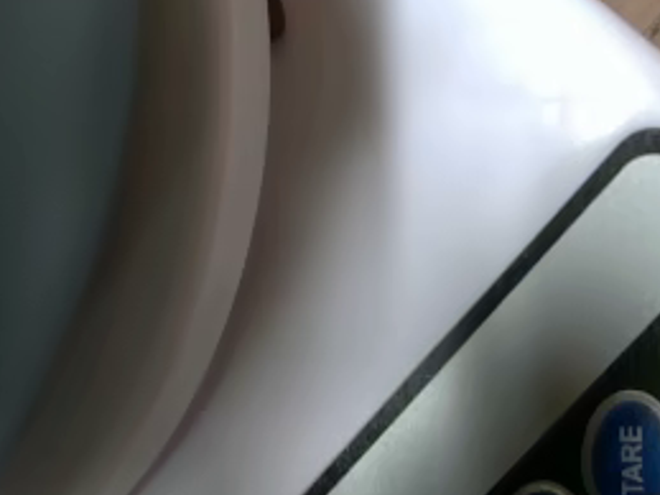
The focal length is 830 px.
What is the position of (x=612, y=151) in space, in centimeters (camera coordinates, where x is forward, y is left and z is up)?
(8.4, -3.0, 1.0)

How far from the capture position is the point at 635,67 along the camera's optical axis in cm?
8.4

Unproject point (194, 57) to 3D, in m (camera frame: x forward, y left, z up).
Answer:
(0.084, 0.013, 0.018)

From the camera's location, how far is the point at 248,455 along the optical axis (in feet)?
0.322

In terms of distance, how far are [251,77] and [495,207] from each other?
0.029 meters

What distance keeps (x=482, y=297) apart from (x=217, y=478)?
0.127 ft

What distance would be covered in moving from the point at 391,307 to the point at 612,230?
0.026 metres

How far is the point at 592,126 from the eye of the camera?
0.279 feet

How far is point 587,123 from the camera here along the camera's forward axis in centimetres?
8.5

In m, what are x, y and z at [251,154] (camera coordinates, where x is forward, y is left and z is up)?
(0.089, 0.008, 0.010)

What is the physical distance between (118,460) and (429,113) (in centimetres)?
5.0

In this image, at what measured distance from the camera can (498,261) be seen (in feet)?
0.290

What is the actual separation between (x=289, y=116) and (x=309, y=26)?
1.0cm

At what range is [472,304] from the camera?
9.0cm

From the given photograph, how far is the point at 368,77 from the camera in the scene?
0.303 ft

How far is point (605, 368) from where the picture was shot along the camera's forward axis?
3.39 inches

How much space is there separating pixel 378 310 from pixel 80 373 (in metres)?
0.032

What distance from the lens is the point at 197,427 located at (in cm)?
10.0
